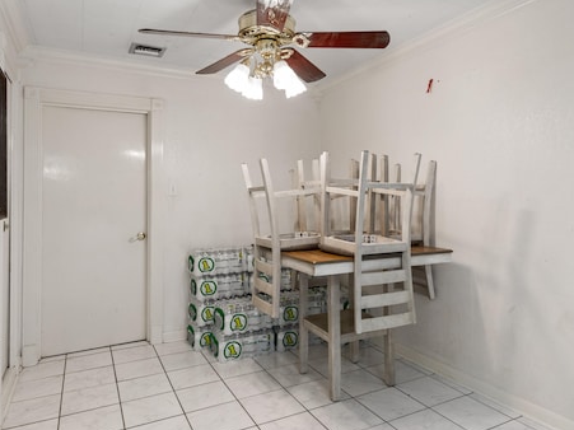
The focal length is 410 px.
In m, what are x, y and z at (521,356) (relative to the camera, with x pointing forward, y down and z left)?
(2.40, 0.82, -1.37)

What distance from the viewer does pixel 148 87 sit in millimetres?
3630

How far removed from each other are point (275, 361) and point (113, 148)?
88.9 inches

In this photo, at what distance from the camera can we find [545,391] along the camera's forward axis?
228cm

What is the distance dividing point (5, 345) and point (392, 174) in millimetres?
3123

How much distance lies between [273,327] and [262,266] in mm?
922

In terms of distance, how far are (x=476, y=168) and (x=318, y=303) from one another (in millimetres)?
1735

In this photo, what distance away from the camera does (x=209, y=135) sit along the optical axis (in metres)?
3.86

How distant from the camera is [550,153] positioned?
2.21 metres

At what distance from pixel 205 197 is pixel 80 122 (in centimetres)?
121

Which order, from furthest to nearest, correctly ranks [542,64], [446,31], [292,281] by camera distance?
[292,281] > [446,31] > [542,64]

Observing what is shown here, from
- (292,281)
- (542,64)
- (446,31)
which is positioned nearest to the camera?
(542,64)

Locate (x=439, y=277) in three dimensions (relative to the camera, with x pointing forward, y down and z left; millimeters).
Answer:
(2936, 446, -1092)

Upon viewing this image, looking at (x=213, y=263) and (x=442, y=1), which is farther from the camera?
(x=213, y=263)

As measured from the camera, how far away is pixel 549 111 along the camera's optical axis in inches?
87.0

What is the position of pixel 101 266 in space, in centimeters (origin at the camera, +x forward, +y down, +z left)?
(362, 44, 159)

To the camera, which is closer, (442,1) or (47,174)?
(442,1)

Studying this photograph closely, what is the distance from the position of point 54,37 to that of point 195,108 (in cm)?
120

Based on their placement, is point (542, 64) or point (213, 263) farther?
point (213, 263)

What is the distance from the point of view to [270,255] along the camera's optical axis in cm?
277

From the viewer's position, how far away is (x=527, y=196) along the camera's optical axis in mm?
2337

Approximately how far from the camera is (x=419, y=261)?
2613 millimetres

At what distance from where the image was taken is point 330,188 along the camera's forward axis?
8.02 ft
